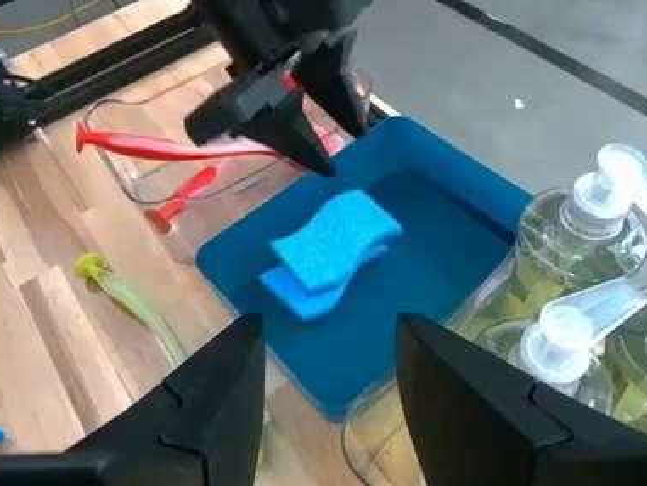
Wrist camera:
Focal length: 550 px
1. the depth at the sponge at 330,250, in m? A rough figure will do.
About 0.49 m.
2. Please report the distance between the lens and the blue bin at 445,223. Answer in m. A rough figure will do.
Estimated at 0.54 m.
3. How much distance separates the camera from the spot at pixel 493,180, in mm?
496 mm from the camera.
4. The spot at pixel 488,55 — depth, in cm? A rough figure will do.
It's about 201 cm away.
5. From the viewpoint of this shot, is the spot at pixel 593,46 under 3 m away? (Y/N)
Y
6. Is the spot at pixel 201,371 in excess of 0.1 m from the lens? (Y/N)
N
